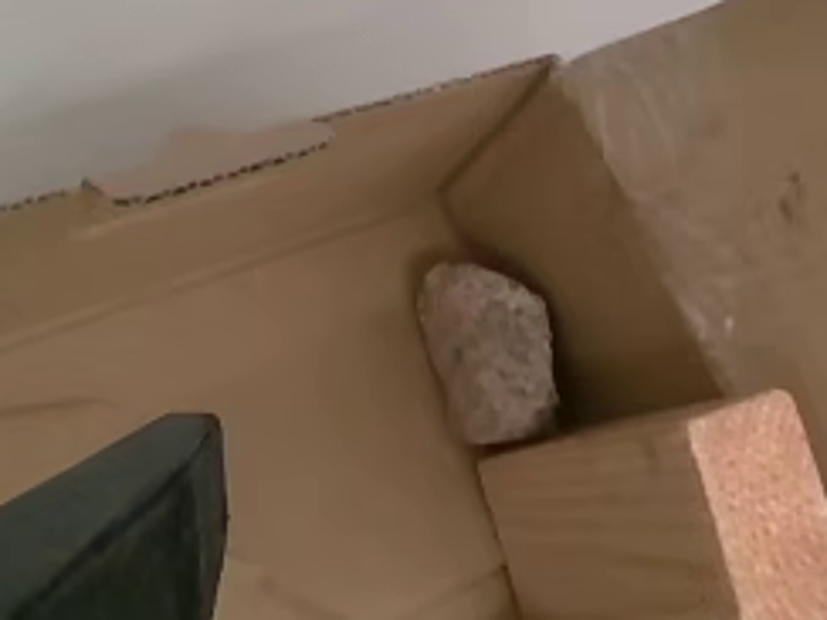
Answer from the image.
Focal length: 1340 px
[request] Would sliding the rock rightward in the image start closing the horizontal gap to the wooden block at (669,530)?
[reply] yes
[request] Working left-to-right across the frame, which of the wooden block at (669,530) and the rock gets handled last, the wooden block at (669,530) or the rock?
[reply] the wooden block
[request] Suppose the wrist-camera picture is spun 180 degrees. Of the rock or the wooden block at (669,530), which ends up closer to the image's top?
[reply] the wooden block
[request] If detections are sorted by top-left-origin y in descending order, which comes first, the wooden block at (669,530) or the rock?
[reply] the wooden block
